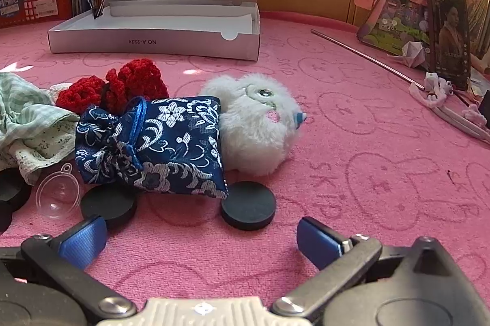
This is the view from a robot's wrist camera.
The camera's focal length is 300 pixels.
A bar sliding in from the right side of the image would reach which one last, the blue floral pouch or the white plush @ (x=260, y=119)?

The blue floral pouch

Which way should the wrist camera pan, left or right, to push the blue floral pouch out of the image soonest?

Right

